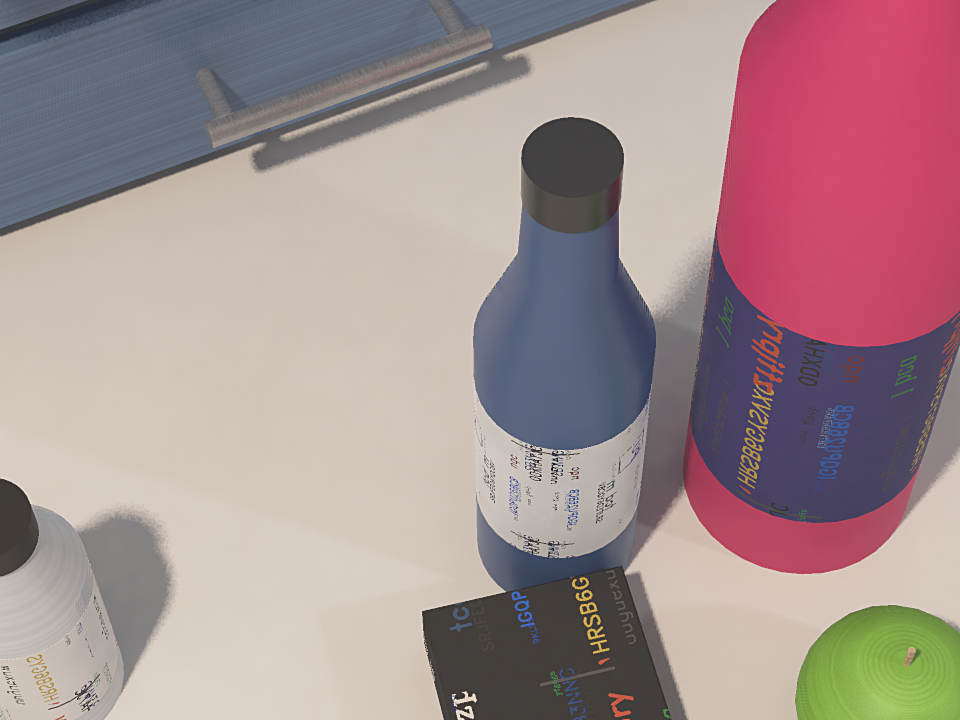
(1) Pixel 953,382 and the bottle at 562,372: which one is nearer to the camera?
Solution: The bottle at 562,372.
(2) Does pixel 564,277 appear closer to the camera than pixel 222,465 in this picture? Reply YES or NO.
Solution: YES.
(3) Please report how much more distance separates the camera from pixel 608,31 than from pixel 66,568. (Unit: centimetres)
Solution: ~25.1cm.
